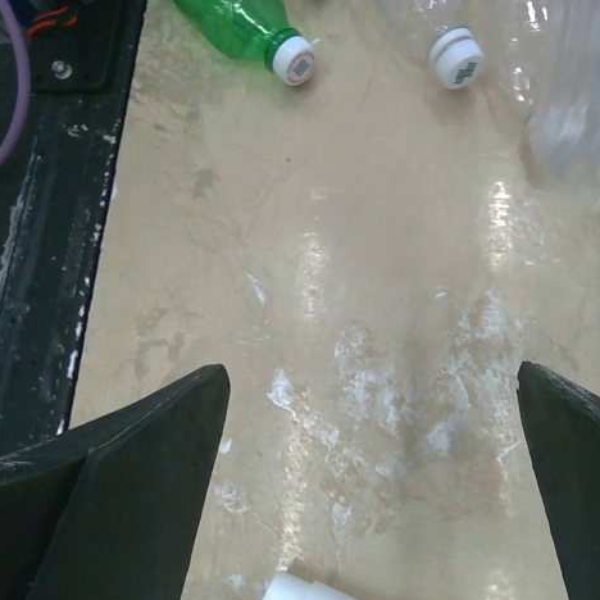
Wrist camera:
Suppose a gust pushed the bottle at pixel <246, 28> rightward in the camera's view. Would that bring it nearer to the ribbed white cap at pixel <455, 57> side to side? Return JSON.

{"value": "yes"}

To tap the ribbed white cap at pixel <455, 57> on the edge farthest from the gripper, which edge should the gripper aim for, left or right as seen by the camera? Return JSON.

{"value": "right"}

